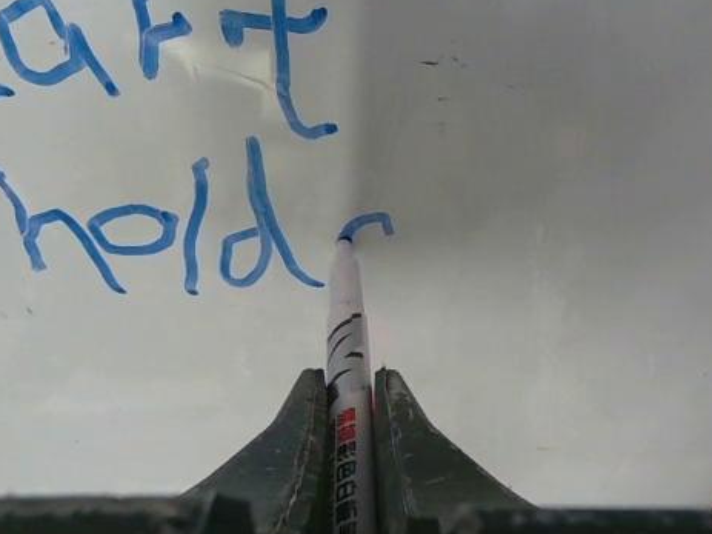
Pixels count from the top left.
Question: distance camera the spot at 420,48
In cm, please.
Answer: 15.5 cm.

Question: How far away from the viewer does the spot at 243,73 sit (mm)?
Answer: 158 mm.

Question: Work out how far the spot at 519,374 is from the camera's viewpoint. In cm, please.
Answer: 22.3 cm.

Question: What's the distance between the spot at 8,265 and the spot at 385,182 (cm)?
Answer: 11.2 cm.

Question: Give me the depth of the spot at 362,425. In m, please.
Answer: 0.106 m.

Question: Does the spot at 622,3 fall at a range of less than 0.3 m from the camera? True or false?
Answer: True.

